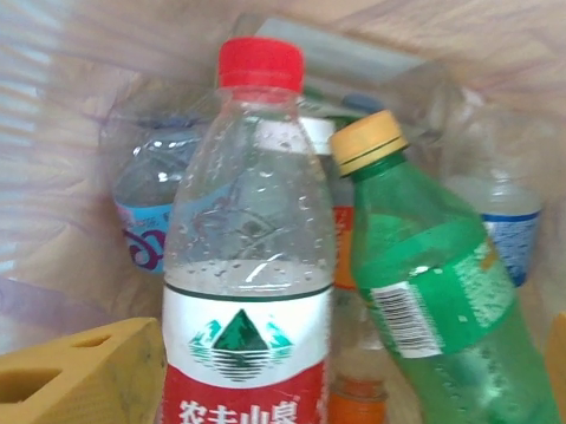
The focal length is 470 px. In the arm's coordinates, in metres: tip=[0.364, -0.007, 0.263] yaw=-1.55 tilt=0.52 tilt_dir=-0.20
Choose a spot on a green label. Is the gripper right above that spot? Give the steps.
Green label: at (434, 313)
Spot straight below the gripper: (331, 278)
Error right in the picture ~ 0.038 m
Error up in the picture ~ -0.015 m
Picture right, in the arm's axes = (cos(yaw), sin(yaw)) = (cos(-1.55), sin(-1.55)) = (0.021, -1.000)
Picture up, in the arm's axes = (-sin(yaw), cos(yaw)) = (1.000, 0.021)
Move = error right * picture right + error up * picture up = 0.038 * (0.021, -1.000) + (-0.015) * (1.000, 0.021) = (-0.014, -0.038) m
Target = tip + move = (0.364, -0.007) + (-0.014, -0.038) = (0.350, -0.045) m
Distance to move = sqrt((-0.014)**2 + (-0.038)**2) = 0.040 m
Lined up (within 0.02 m)? 0.040 >= 0.02, so no
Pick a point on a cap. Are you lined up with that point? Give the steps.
Cap: at (372, 136)
Spot straight below the gripper: (331, 278)
Error right in the picture ~ 0.019 m
Error up in the picture ~ 0.052 m
Picture right, in the arm's axes = (cos(yaw), sin(yaw)) = (cos(-1.55), sin(-1.55)) = (0.021, -1.000)
Picture up, in the arm's axes = (-sin(yaw), cos(yaw)) = (1.000, 0.021)
Move = error right * picture right + error up * picture up = 0.019 * (0.021, -1.000) + 0.052 * (1.000, 0.021) = (0.052, -0.018) m
Target = tip + move = (0.364, -0.007) + (0.052, -0.018) = (0.416, -0.025) m
Distance to move = sqrt(0.052**2 + (-0.018)**2) = 0.055 m
Lined up (within 0.02 m)? 0.055 >= 0.02, so no
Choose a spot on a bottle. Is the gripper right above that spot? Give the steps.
Bottle: at (249, 262)
Spot straight below the gripper: (331, 278)
Error right in the picture ~ -0.026 m
Error up in the picture ~ 0.008 m
Picture right, in the arm's axes = (cos(yaw), sin(yaw)) = (cos(-1.55), sin(-1.55)) = (0.021, -1.000)
Picture up, in the arm's axes = (-sin(yaw), cos(yaw)) = (1.000, 0.021)
Move = error right * picture right + error up * picture up = -0.026 * (0.021, -1.000) + 0.008 * (1.000, 0.021) = (0.007, 0.026) m
Target = tip + move = (0.364, -0.007) + (0.007, 0.026) = (0.371, 0.019) m
Distance to move = sqrt(0.007**2 + 0.026**2) = 0.027 m
Lined up (within 0.02 m)? 0.027 >= 0.02, so no
